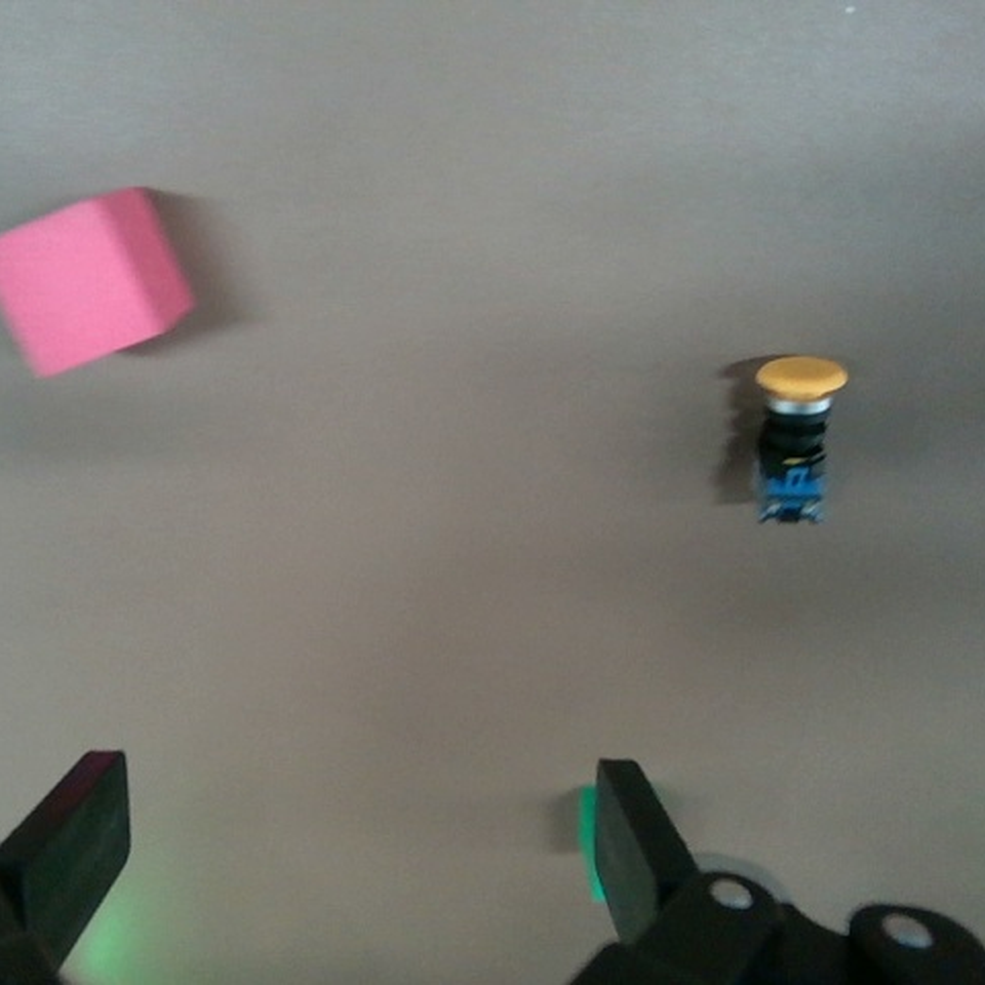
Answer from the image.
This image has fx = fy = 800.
To grasp the pink-red cube, the gripper must open about 3 inches.
The straight-line distance between the button at column 799, row 438 and the pink-red cube at column 79, row 276 is 13 inches.
